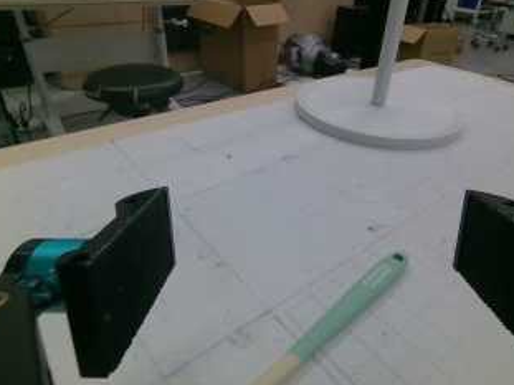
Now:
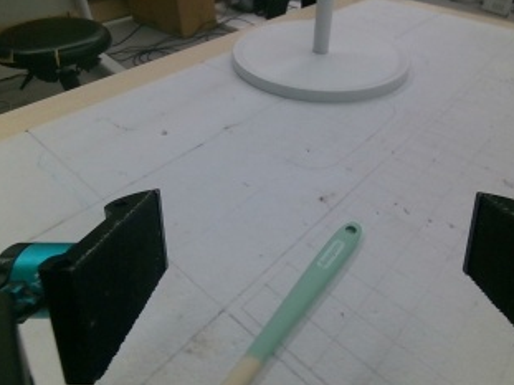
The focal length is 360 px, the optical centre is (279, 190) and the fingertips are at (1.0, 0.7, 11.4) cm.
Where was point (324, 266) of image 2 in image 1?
[370, 286]
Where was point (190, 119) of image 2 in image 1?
[253, 148]
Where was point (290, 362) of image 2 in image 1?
[329, 368]
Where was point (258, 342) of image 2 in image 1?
[299, 344]
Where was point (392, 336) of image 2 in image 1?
[434, 361]
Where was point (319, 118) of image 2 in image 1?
[373, 160]
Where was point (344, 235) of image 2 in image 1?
[391, 261]
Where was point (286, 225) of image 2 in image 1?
[335, 246]
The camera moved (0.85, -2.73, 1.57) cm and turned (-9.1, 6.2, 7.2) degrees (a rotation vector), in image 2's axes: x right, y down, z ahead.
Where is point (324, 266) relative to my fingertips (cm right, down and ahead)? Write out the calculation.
Same point in image 1: (370, 286)
Lens distortion: small
With the camera's turn undone = (370, 286) rotated by (9.1, -6.2, -7.2) degrees = (335, 216)
Shift in y = 216 − 266 = -50 px
Pixels from centre = 216 − 190 = 26 px
Depth = (focal length × move down − pixels from centre × move ahead) / shift = (360 × (-2.73) − 26 × 1.57) / (-50) = (-982.8 − 40.82) / (-50) = -1023.62 / (-50) = 20.5 cm
Right of the camera = (x − centre x) × depth / focal length = (324 − 279) × 20.5 / 360 = 2.6 cm
Down from the camera = (y − centre y) × depth / focal length = (266 − 190) × 20.5 / 360 = 4.3 cm
From the fingertips = (right, down, depth) − fingertips = (2.6, 4.3, 20.5) − (1.0, 0.7, 11.4) = (1.6, 3.6, 9.1) cm
Would closing now pinch that exact spot? no
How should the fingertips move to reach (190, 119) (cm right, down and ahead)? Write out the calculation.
Same point in image 1: (253, 148)
Lens distortion: small
With the camera's turn undone = (253, 148) rotated by (9.1, -6.2, -7.2) degrees = (203, 94)
Shift in y = 94 − 119 = -25 px
Pixels from centre = 94 − 190 = -96 px
Depth = (focal length × move down − pixels from centre × move ahead) / shift = (360 × (-2.73) − (-96) × 1.57) / (-25) = (-982.8 − (-150.72)) / (-25) = -832.08 / (-25) = 33.3 cm
Right of the camera = (x − centre x) × depth / focal length = (190 − 279) × 33.3 / 360 = -8.2 cm
Down from the camera = (y − centre y) × depth / focal length = (119 − 190) × 33.3 / 360 = -6.6 cm
From the fingertips = (right, down, depth) − fingertips = (-8.2, -6.6, 33.3) − (1.0, 0.7, 11.4) = (-9.2, -7.3, 21.9) cm
Would closing now pinch that exact spot? no
